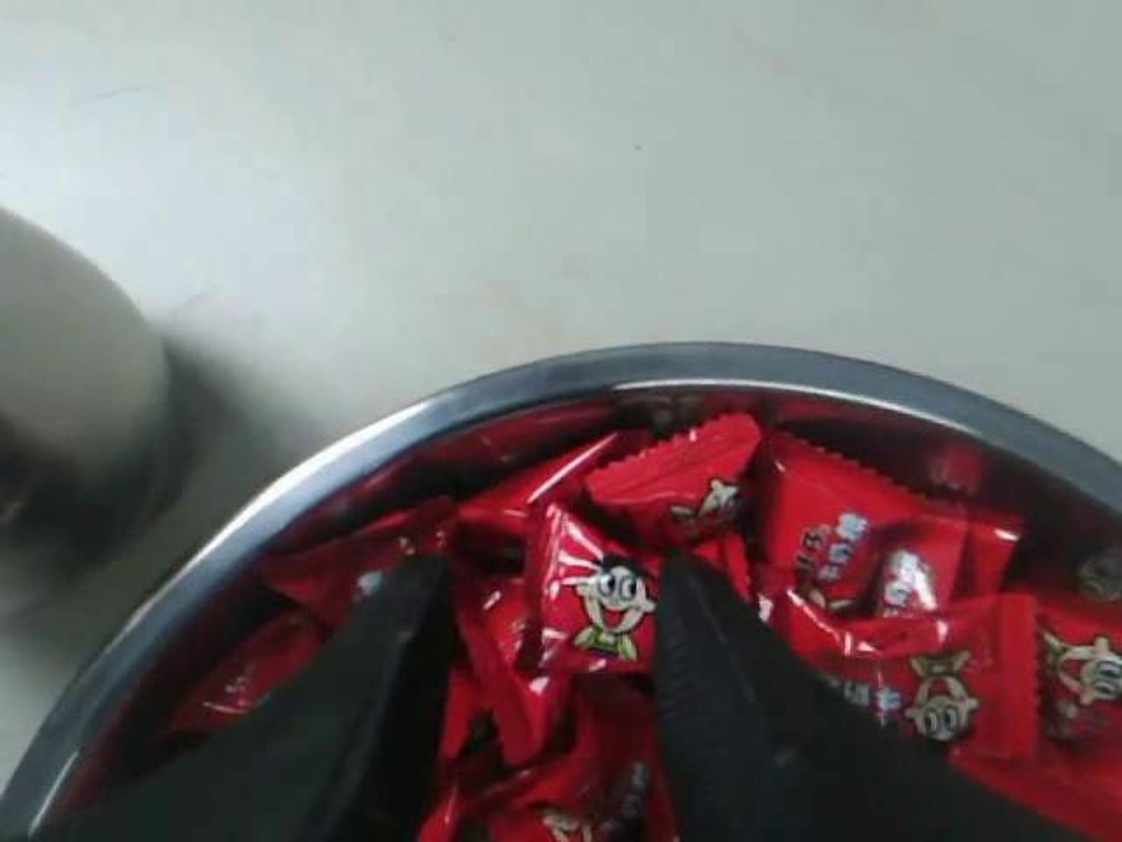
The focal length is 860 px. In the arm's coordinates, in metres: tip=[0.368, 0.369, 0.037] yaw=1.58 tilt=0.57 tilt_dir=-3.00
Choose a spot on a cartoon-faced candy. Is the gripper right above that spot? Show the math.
Cartoon-faced candy: at (609, 597)
Spot straight below the gripper: (562, 606)
Offset right in the picture: about 0.007 m
Offset up in the picture: about 0.002 m
Picture right, in the arm's axes = (cos(yaw), sin(yaw)) = (cos(1.58), sin(1.58)) = (-0.009, 1.000)
Picture up, in the arm's axes = (-sin(yaw), cos(yaw)) = (-1.000, -0.009)
Move = offset right * picture right + offset up * picture up = 0.007 * (-0.009, 1.000) + 0.002 * (-1.000, -0.009) = (-0.002, 0.007) m
Target = tip + move = (0.368, 0.369) + (-0.002, 0.007) = (0.366, 0.376) m
Length of the move = sqrt((-0.002)^2 + 0.007^2) = 0.007 m
Lined up (within 0.02 m)? 0.007 < 0.02, so yes
